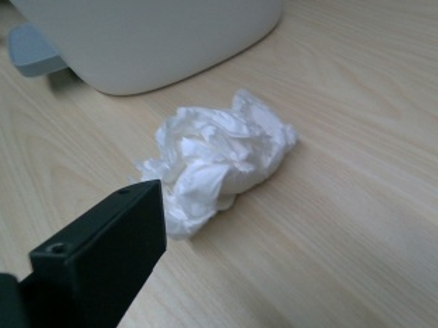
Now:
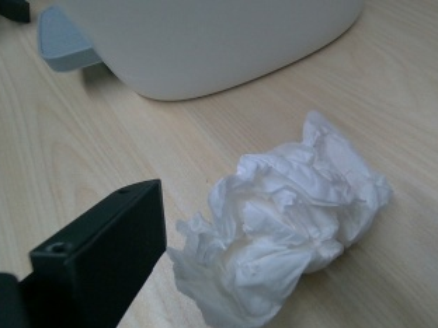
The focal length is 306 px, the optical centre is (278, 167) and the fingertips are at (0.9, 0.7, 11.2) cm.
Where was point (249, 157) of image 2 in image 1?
[183, 108]
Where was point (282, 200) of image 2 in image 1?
[206, 132]
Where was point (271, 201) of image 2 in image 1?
[201, 136]
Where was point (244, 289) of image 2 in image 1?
[186, 196]
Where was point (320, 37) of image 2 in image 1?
[248, 36]
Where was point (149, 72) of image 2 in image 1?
[108, 69]
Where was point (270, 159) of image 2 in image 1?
[198, 108]
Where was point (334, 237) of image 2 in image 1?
[249, 160]
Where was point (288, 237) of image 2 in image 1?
[213, 156]
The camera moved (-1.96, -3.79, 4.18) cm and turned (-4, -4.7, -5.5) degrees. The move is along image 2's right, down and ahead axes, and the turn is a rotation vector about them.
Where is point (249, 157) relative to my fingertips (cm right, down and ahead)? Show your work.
Same point in image 1: (183, 108)
Lens distortion: small
Corrected for the turn = (183, 108) rotated by (4, 4.7, 5.5) degrees = (216, 79)
Parallax in y = 79 - 157 = -78 px
Pixels from centre = 79 - 167 = -88 px
Depth = (focal length * move down - pixels from centre * move ahead) / parallax = (306 * (-3.79) - (-88) * 4.18) / (-78) = (-1159.74 - (-367.84)) / (-78) = -791.9 / (-78) = 10.2 cm
Right of the camera = (x - centre x) * depth / focal length = (249 - 278) * 10.2 / 306 = -1.0 cm
Down from the camera = (y - centre y) * depth / focal length = (157 - 167) * 10.2 / 306 = -0.3 cm
From the fingertips = (right, down, depth) - fingertips = (-1.0, -0.3, 10.2) - (0.9, 0.7, 11.2) = (-1.9, -1.0, -1.0) cm
If I closed now, would that point be between the fingertips? maybe
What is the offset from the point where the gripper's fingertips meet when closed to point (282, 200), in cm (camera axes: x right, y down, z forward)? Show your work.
Same point in image 1: (206, 132)
Lens distortion: small
Corrected for the turn = (206, 132) rotated by (4, 4.7, 5.5) degrees = (236, 105)
Parallax in y = 105 - 200 = -95 px
Pixels from centre = 105 - 167 = -62 px
Depth = (focal length * move down - pixels from centre * move ahead) / parallax = (306 * (-3.79) - (-62) * 4.18) / (-95) = (-1159.74 - (-259.16)) / (-95) = -900.58 / (-95) = 9.5 cm
Right of the camera = (x - centre x) * depth / focal length = (282 - 278) * 9.5 / 306 = 0.1 cm
Down from the camera = (y - centre y) * depth / focal length = (200 - 167) * 9.5 / 306 = 1.0 cm
From the fingertips = (right, down, depth) - fingertips = (0.1, 1.0, 9.5) - (0.9, 0.7, 11.2) = (-0.8, 0.3, -1.7) cm
If I closed now, would that point be between the fingertips? yes
